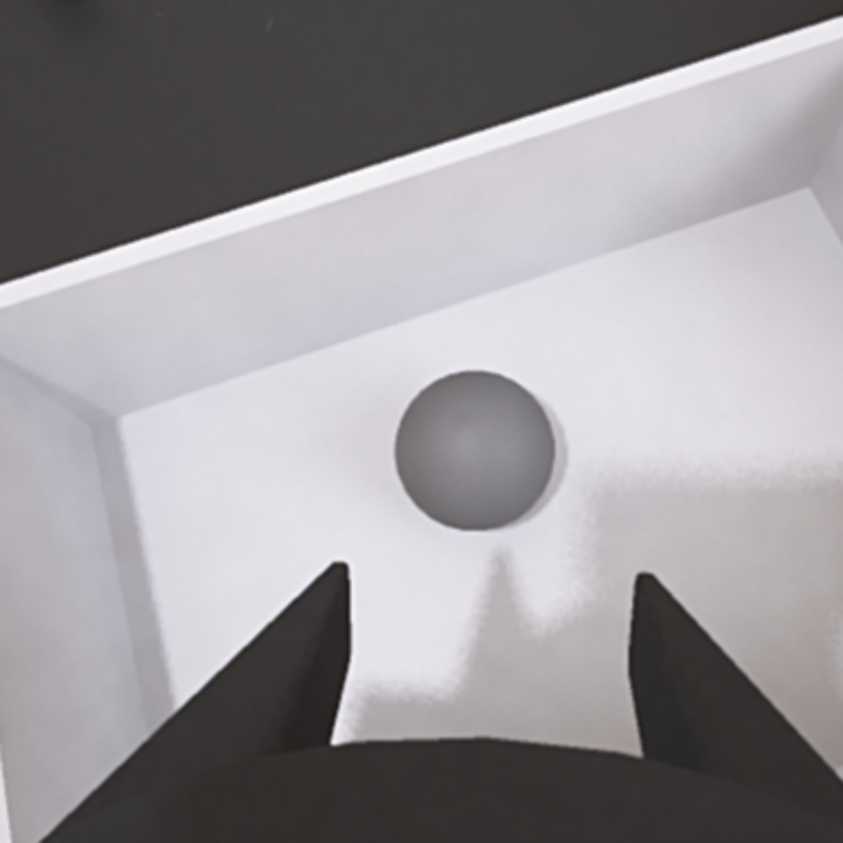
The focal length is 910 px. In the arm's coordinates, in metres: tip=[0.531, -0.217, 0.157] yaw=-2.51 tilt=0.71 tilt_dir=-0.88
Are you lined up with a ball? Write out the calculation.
Ball: pixel (475, 451)
Spot straight below the gripper: (507, 665)
Gap right in the image ≈ -0.007 m
Gap up in the image ≈ 0.043 m
Image right, in the arm's axes = (cos(yaw), sin(yaw)) = (cos(-2.51), sin(-2.51)) = (-0.807, -0.590)
Image up, in the arm's axes = (-sin(yaw), cos(yaw)) = (0.590, -0.807)
Move = gap right × image right + gap up × image up = -0.007 × (-0.807, -0.590) + 0.043 × (0.590, -0.807) = (0.031, -0.031) m
Goal = tip + move = (0.531, -0.217) + (0.031, -0.031) = (0.562, -0.248) m
Length of the move = √(0.031² + (-0.031)²) = 0.044 m
Lined up (within 0.02 m)? 0.044 ≥ 0.02, so no
